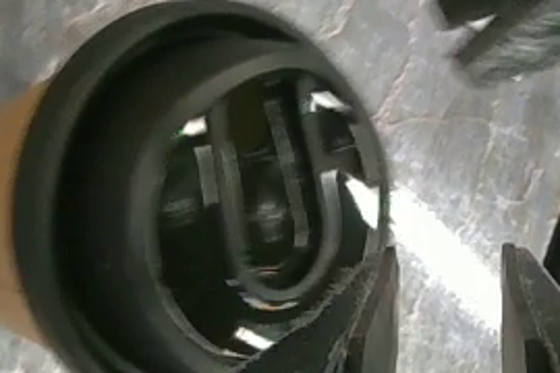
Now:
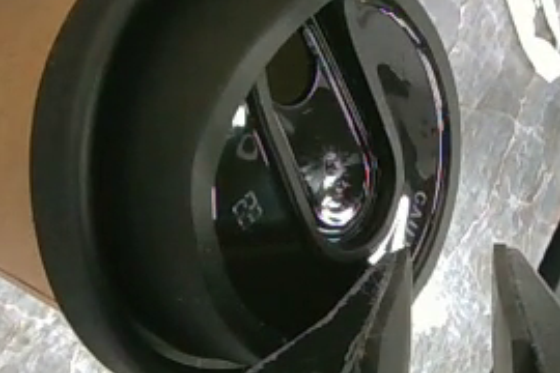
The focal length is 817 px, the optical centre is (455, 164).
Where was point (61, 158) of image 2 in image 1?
moved
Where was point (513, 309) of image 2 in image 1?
on the gripper
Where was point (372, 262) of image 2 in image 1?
moved
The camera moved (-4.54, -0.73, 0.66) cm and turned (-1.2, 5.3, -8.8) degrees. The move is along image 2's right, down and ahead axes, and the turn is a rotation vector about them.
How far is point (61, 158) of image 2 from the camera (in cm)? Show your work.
Same point in image 1: it moved, so can't triangulate
Estimated depth: about 10.5 cm
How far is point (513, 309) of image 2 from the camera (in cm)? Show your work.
Same point in image 1: it moves with the camera, so can't triangulate
Estimated depth: about 11.5 cm
